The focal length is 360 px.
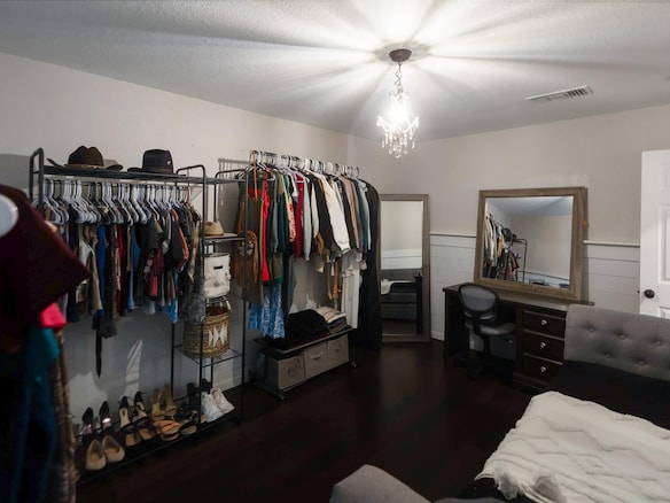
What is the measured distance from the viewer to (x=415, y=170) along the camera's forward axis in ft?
14.1

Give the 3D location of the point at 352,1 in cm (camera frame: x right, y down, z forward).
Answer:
(8, -106, 153)

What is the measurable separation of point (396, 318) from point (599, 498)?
3213 millimetres

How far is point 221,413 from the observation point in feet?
8.41

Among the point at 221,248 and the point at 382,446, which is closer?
the point at 382,446

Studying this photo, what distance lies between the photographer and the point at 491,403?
9.18ft

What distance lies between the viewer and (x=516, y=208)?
355 centimetres

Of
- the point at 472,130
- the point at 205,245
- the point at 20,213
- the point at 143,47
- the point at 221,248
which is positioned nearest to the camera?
the point at 20,213

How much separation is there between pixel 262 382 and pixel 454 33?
9.30ft

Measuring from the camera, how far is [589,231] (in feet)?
10.4

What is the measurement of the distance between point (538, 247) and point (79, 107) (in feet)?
12.5

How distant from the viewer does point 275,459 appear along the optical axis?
7.27 ft

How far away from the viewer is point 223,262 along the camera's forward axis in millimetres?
2521

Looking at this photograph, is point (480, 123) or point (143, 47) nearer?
point (143, 47)

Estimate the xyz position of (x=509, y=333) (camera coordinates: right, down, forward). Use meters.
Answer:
(1.56, 0.73, 3.16)

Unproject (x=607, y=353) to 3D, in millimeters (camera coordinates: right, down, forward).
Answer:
(1551, 579, 2002)

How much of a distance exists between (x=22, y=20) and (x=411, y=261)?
143 inches

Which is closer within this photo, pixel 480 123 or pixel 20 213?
pixel 20 213

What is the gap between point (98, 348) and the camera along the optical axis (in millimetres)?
2150

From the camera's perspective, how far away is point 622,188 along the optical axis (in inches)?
117

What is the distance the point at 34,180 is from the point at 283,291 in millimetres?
1714

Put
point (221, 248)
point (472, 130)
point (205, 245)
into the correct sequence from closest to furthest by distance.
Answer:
point (205, 245), point (221, 248), point (472, 130)

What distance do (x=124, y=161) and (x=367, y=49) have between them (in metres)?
1.76
